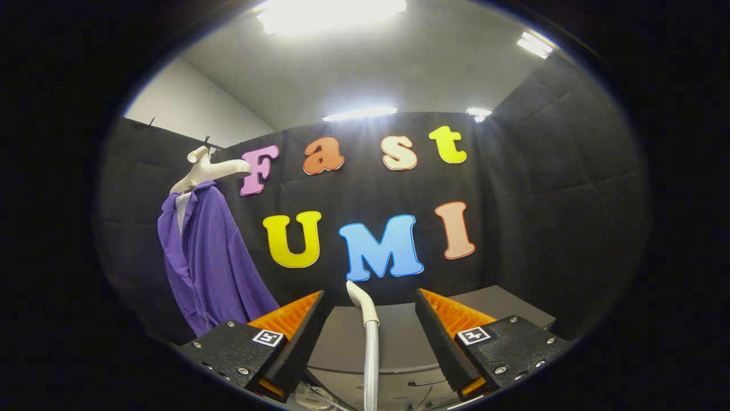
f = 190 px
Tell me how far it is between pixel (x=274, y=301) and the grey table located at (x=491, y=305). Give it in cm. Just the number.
53.3

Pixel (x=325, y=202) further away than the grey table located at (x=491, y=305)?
Yep.

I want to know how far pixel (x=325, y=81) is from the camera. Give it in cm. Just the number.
185.1

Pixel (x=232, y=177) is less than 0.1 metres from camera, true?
Nope.

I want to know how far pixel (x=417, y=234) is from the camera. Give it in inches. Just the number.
31.8

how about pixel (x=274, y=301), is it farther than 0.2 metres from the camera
Yep.

